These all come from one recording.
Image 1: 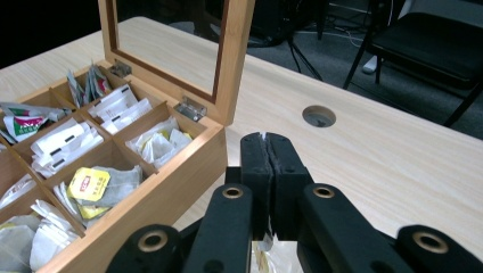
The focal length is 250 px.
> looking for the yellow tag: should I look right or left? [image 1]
left
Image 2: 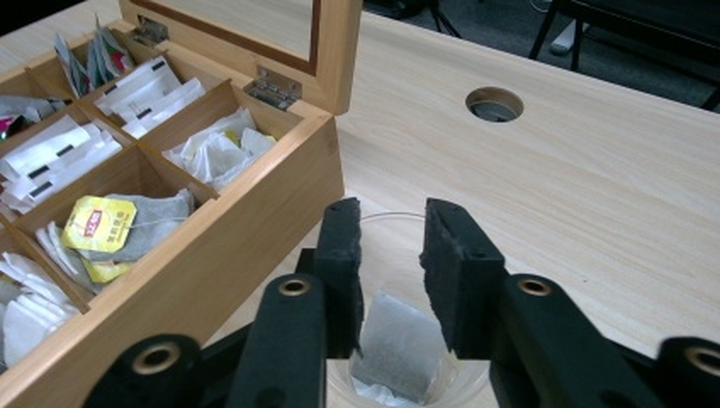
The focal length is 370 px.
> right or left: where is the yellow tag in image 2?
left
